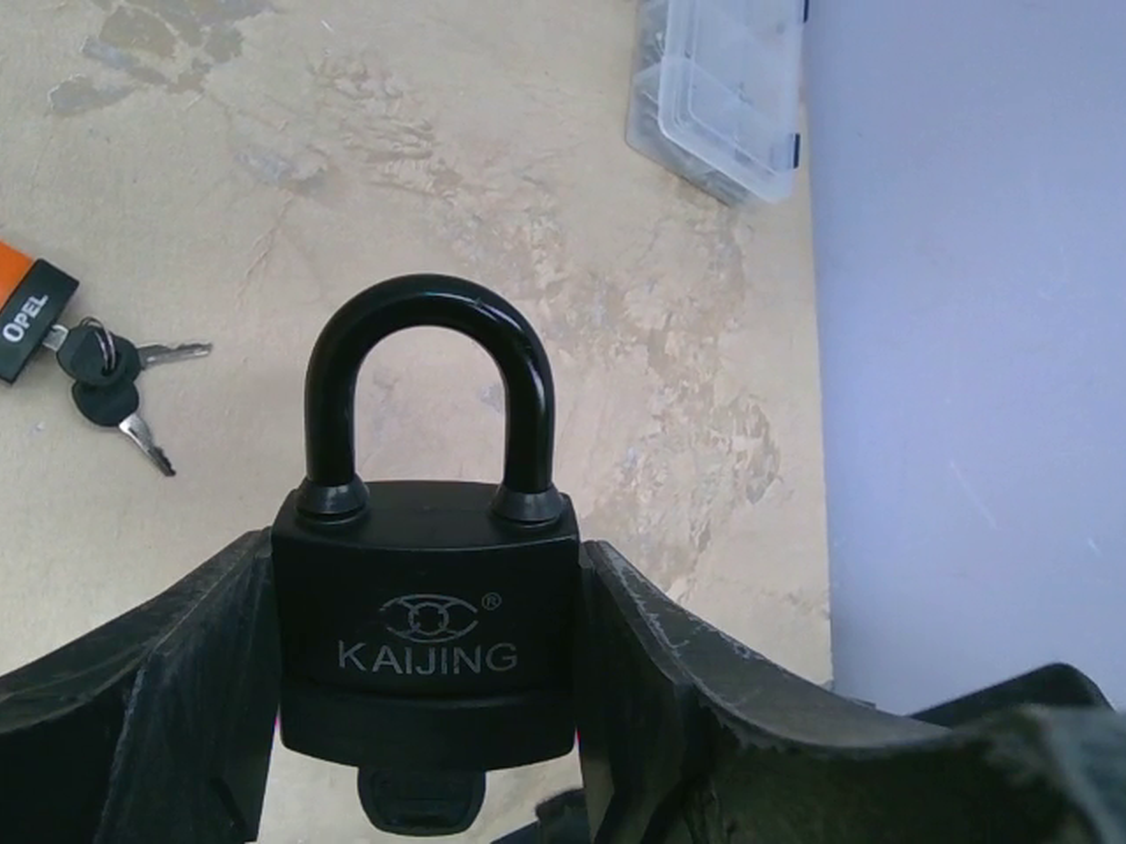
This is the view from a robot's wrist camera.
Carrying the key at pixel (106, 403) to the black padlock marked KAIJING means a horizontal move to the right in the frame.
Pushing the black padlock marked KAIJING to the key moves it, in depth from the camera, farther
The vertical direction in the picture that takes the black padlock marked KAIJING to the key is up.
